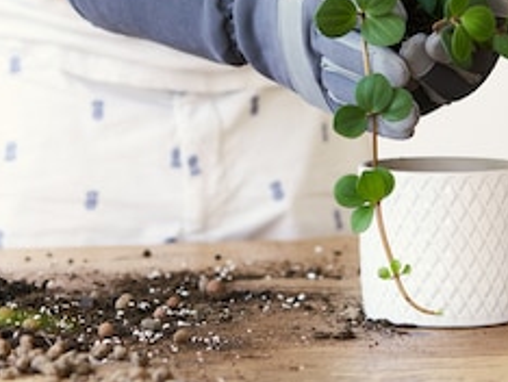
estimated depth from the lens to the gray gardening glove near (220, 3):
203 cm
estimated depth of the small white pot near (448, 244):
185 cm
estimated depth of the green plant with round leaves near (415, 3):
186 cm
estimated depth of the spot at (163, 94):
238 cm
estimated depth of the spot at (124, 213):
236 cm
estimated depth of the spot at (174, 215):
237 cm
